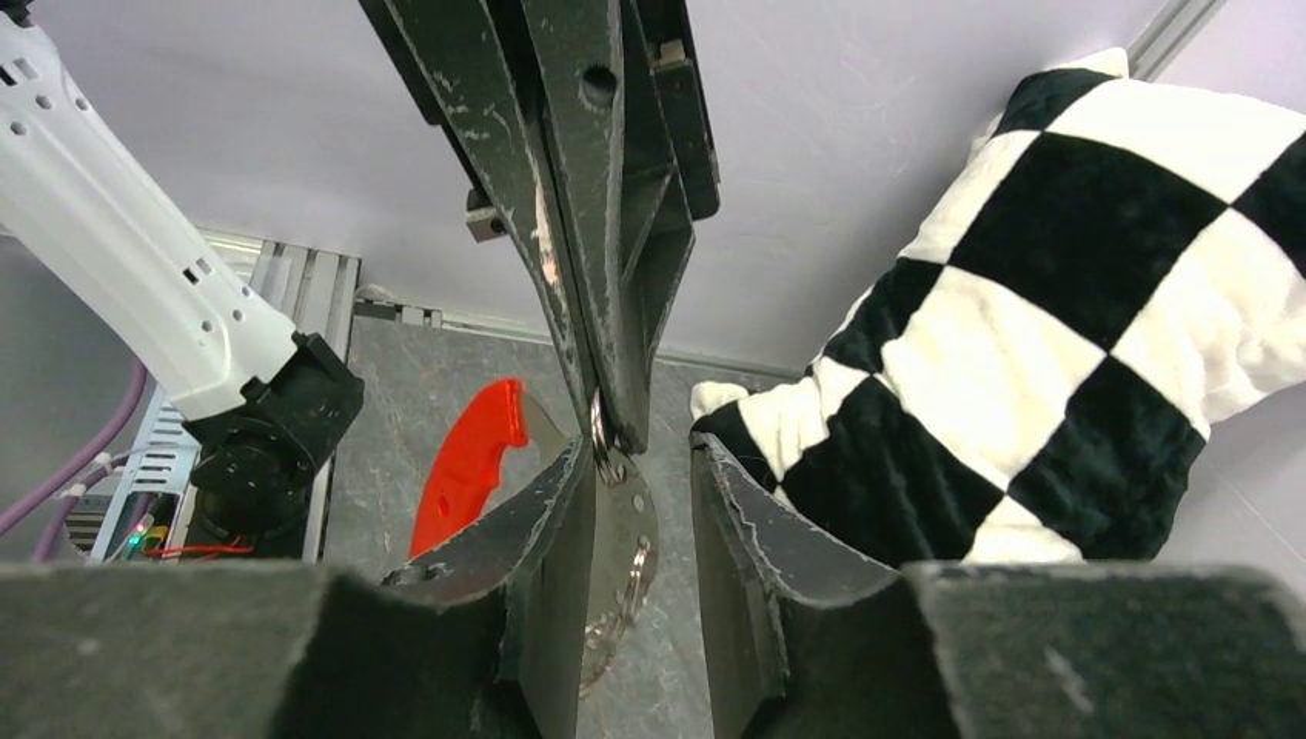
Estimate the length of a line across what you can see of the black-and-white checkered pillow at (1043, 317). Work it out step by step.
Real span ≈ 30.9 cm
Edges: (938, 206), (1187, 471)
Apparent span = √((1187 - 938)² + (471 - 206)²) = 364 px
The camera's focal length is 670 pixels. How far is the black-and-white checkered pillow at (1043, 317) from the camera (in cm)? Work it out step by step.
Distance = focal length × real span / apparent span = 670 × 30.9 / 364 = 56.9 cm
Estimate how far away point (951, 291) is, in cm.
59.5
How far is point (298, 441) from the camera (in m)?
0.377
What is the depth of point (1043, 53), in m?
0.687
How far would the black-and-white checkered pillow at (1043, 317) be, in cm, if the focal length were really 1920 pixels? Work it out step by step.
Distance = focal length × real span / apparent span = 1920 × 30.9 / 364 = 163.0 cm
